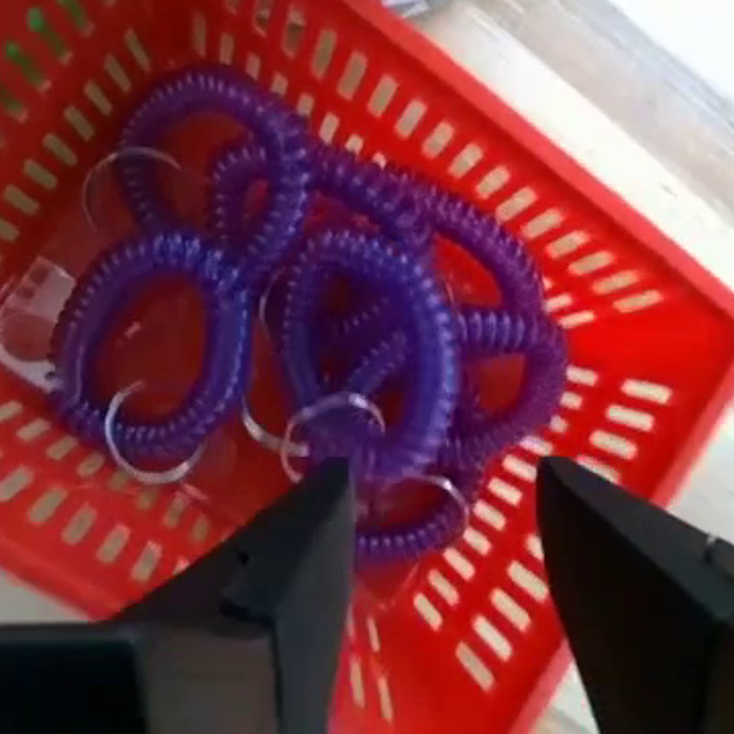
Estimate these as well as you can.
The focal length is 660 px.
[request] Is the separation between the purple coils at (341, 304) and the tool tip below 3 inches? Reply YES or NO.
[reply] YES.
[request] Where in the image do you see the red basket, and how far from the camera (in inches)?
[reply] (659, 288), 6 inches
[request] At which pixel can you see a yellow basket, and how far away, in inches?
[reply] No yellow basket in view.
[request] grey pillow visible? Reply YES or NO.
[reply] NO.
